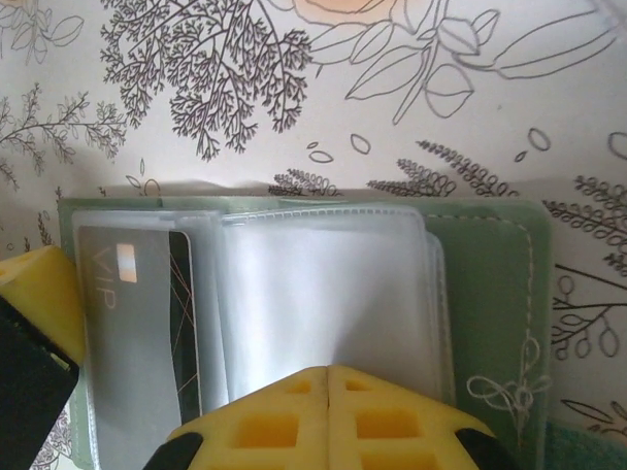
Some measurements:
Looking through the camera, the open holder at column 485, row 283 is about 7.6 centimeters away.
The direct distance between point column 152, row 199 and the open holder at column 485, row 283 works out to 9.9 centimeters.
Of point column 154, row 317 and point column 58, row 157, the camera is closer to point column 154, row 317.
